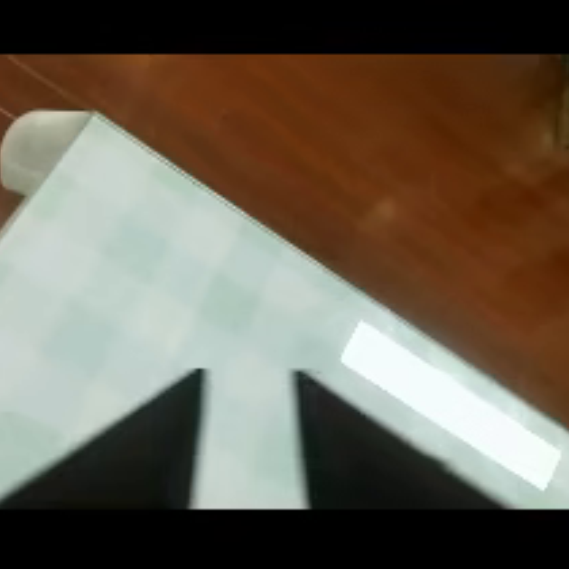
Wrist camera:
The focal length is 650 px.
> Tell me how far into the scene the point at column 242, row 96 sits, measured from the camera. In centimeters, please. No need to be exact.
57 centimeters
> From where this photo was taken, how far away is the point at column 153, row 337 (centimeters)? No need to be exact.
43 centimeters
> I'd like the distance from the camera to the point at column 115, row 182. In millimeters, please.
460 millimeters
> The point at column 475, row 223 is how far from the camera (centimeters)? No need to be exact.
66 centimeters
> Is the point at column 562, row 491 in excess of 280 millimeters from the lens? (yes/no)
yes
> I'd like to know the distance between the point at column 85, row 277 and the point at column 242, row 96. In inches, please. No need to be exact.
9 inches
